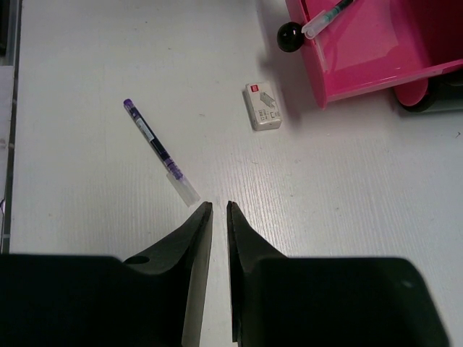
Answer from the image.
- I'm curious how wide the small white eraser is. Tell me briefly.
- The small white eraser: about 0.032 metres.
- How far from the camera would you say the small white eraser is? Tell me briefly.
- About 0.324 metres.
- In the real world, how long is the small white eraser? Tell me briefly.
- About 0.057 metres.
